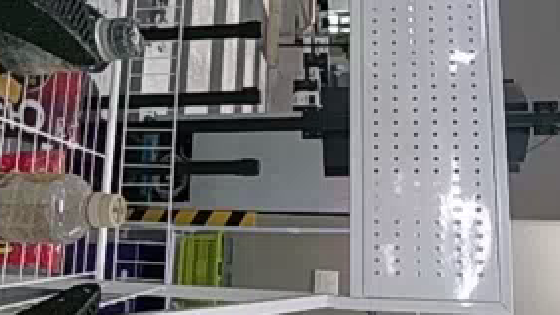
Determine the physical width of the cream cap. Answer in millimetres. Digits only. -> 32
